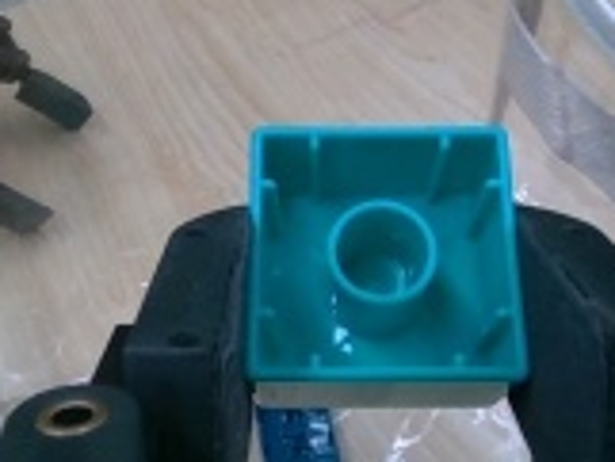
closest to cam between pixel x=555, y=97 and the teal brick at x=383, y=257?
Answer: the teal brick at x=383, y=257
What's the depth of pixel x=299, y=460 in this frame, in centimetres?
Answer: 34.3 centimetres
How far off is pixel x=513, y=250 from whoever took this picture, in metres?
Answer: 0.095 metres
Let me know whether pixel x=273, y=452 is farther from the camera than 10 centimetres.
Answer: yes
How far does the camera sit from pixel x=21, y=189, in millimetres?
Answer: 451 millimetres
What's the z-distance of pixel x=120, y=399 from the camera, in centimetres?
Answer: 7.0 centimetres
